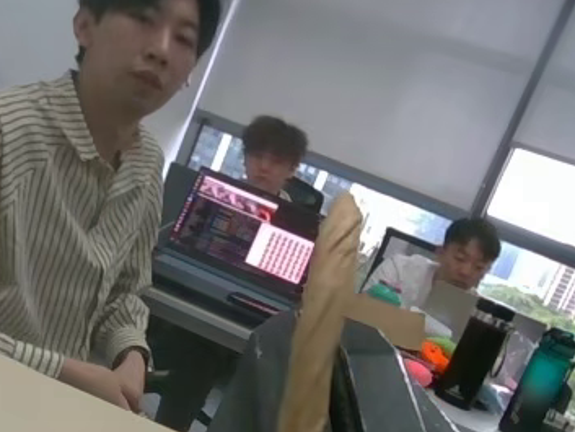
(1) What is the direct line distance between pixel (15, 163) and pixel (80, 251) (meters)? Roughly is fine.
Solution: 0.16 m
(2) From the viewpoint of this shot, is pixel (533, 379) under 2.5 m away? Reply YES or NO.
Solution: YES
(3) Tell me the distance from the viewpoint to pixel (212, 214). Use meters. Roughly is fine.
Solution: 1.54 m
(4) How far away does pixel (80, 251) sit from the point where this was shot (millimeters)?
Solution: 923 mm
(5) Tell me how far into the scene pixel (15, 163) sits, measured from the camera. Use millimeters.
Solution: 846 mm
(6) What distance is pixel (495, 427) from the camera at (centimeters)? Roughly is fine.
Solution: 128 cm
